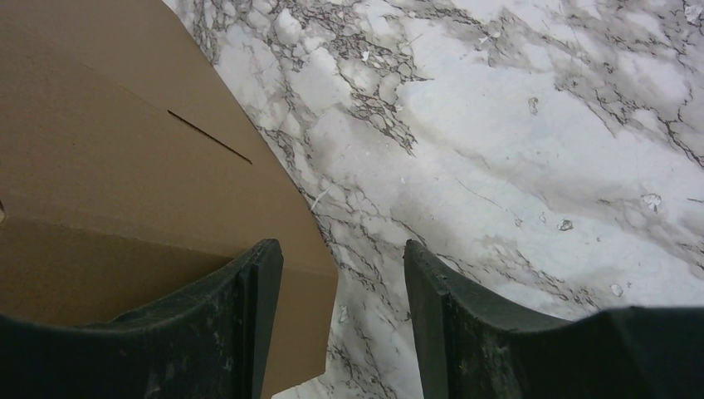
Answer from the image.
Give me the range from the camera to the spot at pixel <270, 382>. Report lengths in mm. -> 150
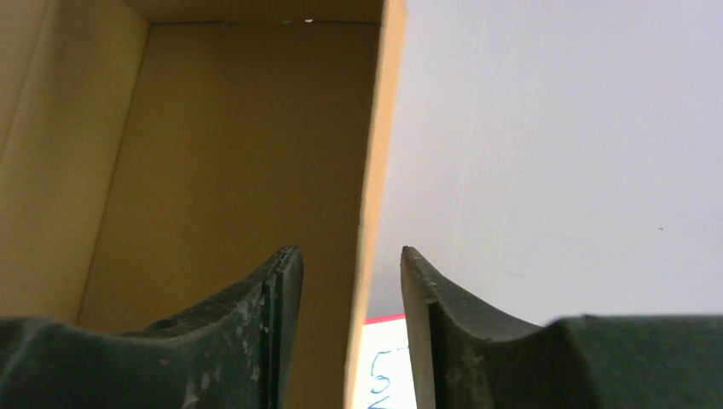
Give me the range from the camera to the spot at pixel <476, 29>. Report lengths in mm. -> 535
